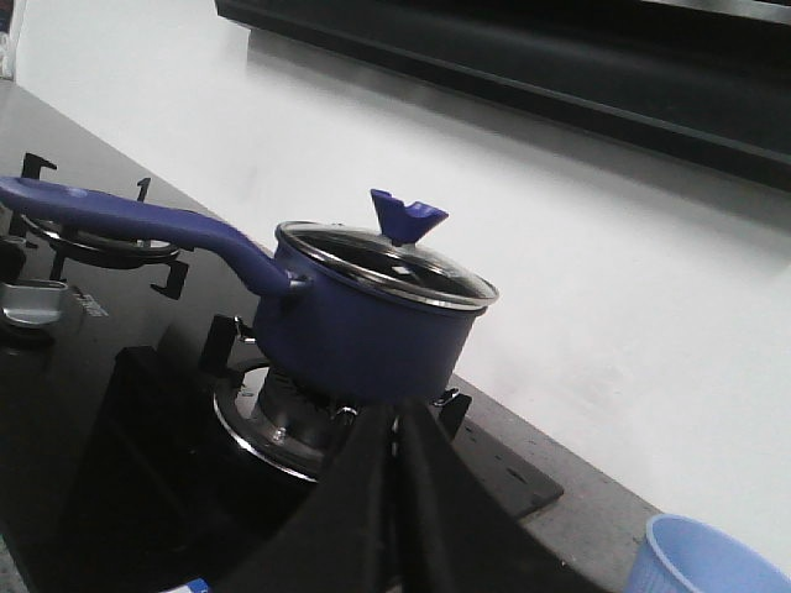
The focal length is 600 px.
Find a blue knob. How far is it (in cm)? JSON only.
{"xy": [408, 220], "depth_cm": 45.0}
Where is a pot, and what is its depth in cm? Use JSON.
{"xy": [365, 334], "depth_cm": 39.2}
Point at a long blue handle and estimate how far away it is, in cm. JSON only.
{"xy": [124, 220], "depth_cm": 28.9}
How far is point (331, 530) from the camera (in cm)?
7.1
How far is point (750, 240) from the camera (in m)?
0.546
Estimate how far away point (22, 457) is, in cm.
33.8
